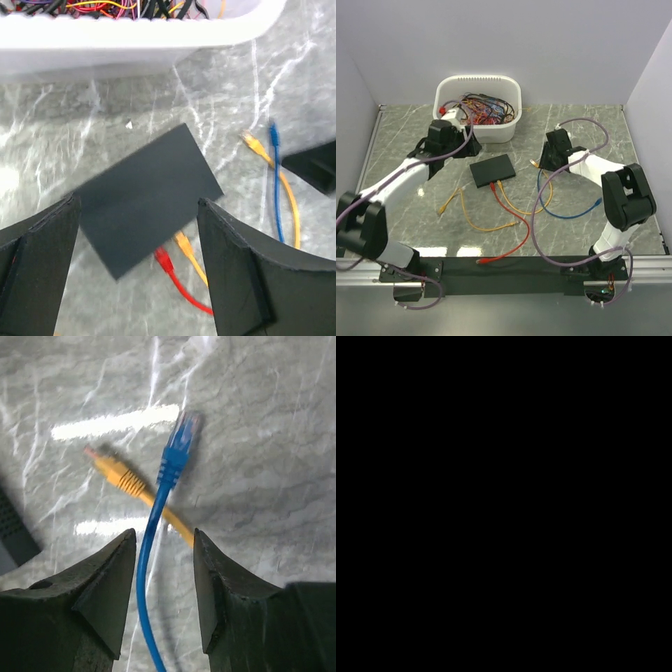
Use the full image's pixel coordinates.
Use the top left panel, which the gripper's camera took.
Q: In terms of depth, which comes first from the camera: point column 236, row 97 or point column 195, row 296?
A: point column 195, row 296
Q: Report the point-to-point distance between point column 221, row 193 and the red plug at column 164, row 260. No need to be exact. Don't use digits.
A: one hundred two millimetres
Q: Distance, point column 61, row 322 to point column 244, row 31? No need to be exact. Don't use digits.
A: three hundred four millimetres
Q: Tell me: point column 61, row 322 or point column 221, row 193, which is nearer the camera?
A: point column 61, row 322
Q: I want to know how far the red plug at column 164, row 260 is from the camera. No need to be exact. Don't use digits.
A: two hundred ninety-eight millimetres
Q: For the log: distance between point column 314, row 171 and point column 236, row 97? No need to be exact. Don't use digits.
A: one hundred forty-one millimetres
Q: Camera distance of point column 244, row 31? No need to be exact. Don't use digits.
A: two hundred one millimetres
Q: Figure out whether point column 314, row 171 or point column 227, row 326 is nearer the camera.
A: point column 227, row 326
